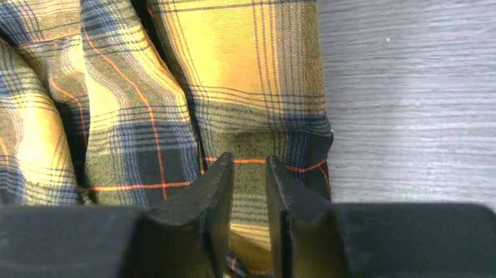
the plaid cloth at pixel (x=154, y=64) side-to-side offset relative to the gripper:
Left by 1.6 inches.
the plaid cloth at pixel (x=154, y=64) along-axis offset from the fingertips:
0.8 inches.
